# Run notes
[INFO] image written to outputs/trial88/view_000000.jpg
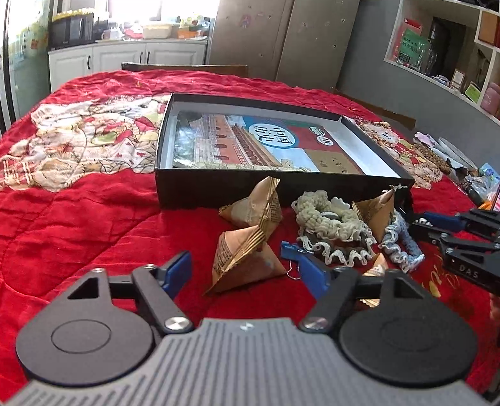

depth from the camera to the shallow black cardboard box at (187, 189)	19.7 centimetres
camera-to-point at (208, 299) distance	14.9 centimetres
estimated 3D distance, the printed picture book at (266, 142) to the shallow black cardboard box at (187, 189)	16.9 centimetres
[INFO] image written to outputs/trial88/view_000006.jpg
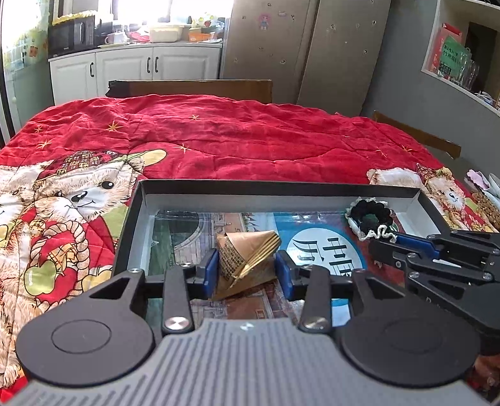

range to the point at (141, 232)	17.0 centimetres
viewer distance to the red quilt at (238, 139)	33.5 centimetres
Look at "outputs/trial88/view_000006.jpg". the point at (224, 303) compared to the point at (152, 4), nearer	the point at (224, 303)
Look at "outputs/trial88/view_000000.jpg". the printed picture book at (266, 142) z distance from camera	32.7 centimetres
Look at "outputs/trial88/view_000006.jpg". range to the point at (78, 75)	120.0 centimetres
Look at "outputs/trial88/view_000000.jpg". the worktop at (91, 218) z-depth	17.4 centimetres
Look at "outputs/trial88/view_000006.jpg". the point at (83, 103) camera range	35.2 centimetres
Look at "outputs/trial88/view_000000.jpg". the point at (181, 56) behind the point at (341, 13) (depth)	35.5 centimetres
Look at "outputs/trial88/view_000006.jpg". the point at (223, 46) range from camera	110.7 centimetres
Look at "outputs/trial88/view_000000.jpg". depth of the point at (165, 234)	18.2 centimetres
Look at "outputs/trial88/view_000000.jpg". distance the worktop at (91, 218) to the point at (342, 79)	178.6 centimetres
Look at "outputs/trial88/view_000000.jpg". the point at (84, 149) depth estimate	24.6 centimetres
